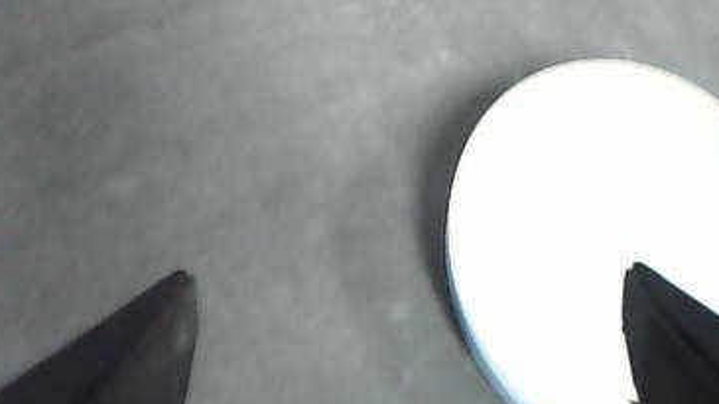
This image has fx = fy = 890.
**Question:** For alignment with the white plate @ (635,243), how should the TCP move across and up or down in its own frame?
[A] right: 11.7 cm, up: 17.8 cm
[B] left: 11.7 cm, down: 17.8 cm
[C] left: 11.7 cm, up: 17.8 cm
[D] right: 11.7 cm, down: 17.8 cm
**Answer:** D

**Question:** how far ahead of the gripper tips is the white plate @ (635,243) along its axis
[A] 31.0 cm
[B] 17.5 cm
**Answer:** A

